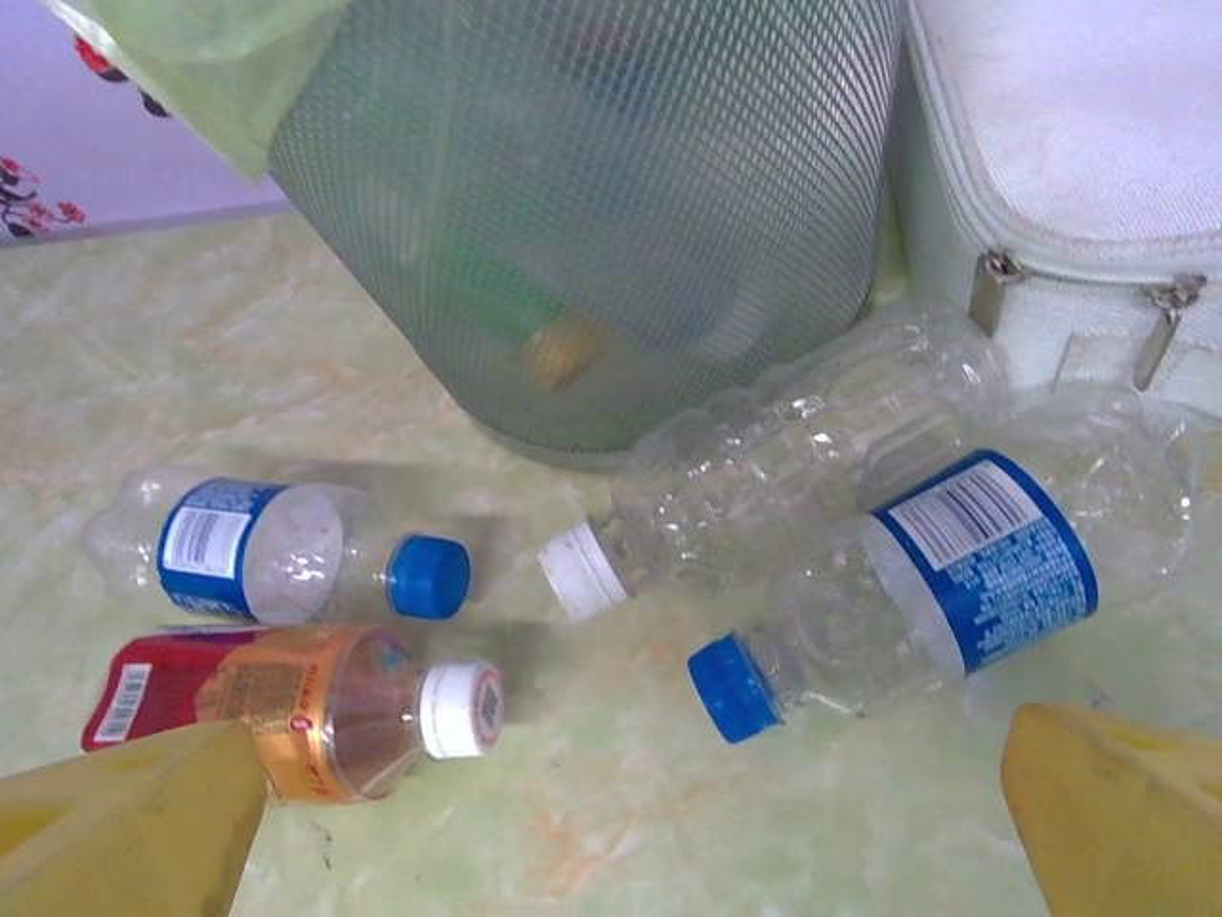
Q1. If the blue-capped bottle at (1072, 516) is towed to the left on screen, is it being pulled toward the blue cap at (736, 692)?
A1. Yes.

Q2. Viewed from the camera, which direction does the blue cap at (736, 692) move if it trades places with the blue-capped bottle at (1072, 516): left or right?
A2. Right.

